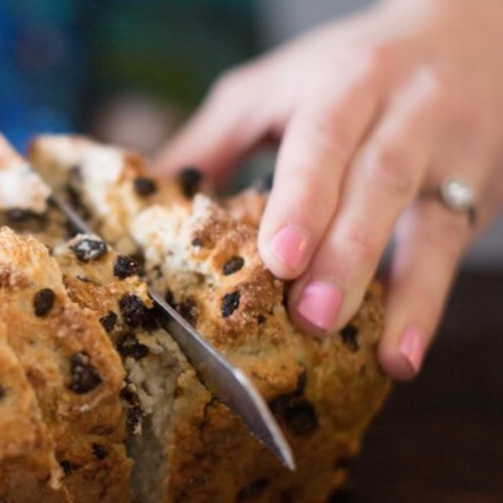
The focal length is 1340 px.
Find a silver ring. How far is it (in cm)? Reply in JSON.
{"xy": [458, 198], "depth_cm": 53.8}
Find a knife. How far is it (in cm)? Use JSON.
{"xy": [175, 327], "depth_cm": 42.7}
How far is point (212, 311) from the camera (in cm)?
43.4
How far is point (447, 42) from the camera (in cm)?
57.2
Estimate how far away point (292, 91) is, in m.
0.57
